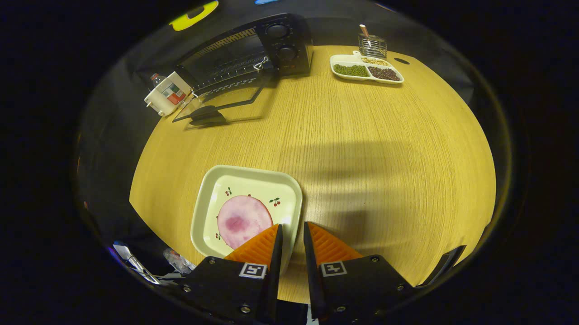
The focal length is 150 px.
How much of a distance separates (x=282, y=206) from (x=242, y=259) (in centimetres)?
8.4

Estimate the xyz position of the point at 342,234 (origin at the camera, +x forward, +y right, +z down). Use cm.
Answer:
(12.6, 5.2, 8.0)

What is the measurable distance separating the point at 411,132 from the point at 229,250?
1.001ft

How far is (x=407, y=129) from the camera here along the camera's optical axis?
0.151m

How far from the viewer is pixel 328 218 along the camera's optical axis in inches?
5.40

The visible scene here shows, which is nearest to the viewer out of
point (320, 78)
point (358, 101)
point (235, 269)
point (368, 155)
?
point (235, 269)

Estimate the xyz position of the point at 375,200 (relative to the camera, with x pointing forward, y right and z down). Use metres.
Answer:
(0.131, 0.089, 0.042)

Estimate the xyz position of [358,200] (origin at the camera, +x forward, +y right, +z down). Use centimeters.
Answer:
(13.7, 7.0, 4.2)

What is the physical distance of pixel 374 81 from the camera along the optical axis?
0.203m

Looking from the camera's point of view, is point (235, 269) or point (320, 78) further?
point (320, 78)

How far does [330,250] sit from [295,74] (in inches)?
13.17

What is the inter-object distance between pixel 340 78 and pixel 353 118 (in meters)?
0.129

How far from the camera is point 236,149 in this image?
0.686ft

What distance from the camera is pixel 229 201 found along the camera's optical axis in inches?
6.61

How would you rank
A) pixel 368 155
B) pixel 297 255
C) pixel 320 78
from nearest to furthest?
pixel 297 255 < pixel 368 155 < pixel 320 78

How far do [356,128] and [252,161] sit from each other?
0.149m

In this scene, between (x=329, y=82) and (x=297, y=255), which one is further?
(x=329, y=82)

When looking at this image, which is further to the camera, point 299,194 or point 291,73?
point 291,73

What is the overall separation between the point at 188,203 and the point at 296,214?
18.2cm

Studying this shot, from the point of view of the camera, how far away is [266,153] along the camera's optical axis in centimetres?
19.1

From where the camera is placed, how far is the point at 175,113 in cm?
37.4

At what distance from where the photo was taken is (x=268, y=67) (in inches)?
8.83

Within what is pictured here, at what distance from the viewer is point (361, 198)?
0.448 feet
